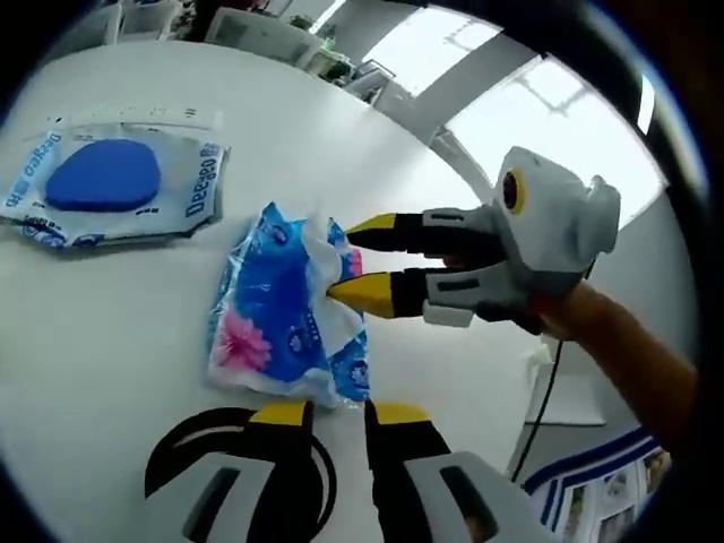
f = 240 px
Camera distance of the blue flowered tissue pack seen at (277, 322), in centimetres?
13.7 centimetres

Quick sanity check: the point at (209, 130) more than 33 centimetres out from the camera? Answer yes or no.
No

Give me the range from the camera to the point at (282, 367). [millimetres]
129 millimetres

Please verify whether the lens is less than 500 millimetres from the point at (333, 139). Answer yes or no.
Yes

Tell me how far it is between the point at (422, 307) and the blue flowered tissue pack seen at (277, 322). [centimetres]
9.0 centimetres

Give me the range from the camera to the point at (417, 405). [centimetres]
19.2 centimetres

